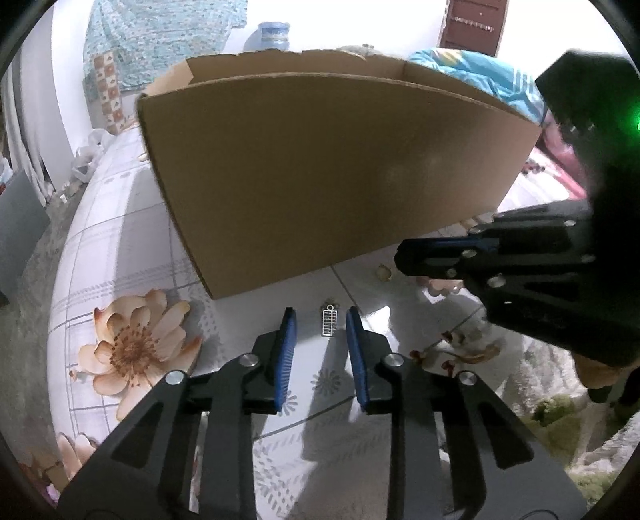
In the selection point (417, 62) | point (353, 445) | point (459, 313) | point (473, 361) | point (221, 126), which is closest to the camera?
point (221, 126)

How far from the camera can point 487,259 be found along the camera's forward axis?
9.5cm

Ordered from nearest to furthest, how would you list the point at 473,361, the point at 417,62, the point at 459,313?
the point at 473,361 < the point at 459,313 < the point at 417,62

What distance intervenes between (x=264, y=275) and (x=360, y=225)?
60mm

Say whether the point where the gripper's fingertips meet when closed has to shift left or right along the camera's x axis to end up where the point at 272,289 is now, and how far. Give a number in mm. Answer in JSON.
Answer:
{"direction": "left", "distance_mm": 29}

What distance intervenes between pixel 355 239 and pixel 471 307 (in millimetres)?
96

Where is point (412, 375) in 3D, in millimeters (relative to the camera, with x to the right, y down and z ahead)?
(28, 37, 66)

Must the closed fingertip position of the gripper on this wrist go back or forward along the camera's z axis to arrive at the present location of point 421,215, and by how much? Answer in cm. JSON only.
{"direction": "forward", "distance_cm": 2.4}

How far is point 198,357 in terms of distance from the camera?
110 millimetres

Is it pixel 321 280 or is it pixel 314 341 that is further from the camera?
pixel 321 280

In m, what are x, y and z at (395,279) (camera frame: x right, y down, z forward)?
(0.048, 0.016, 0.155)

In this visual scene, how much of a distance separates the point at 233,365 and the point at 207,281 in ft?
0.188

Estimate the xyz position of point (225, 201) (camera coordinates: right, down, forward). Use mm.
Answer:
(-37, -20, 86)

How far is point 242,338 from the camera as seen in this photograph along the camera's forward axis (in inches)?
4.74

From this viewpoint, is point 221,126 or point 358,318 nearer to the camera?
point 221,126

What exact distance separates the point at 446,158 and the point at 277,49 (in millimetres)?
223

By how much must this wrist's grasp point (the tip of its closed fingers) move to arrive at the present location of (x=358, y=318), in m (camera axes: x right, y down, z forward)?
(0.017, -0.006, -0.023)

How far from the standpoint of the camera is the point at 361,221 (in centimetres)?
13.3

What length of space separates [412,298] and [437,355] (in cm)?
4.1

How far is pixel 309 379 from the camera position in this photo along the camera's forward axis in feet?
0.364

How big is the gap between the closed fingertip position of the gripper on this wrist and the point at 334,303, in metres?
0.014

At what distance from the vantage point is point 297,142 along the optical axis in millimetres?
79

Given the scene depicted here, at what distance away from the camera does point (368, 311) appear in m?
0.139

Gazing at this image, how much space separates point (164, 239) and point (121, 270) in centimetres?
4.3

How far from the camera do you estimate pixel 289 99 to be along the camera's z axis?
0.065 meters

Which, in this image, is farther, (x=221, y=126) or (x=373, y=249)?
(x=373, y=249)

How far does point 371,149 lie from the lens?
94 mm
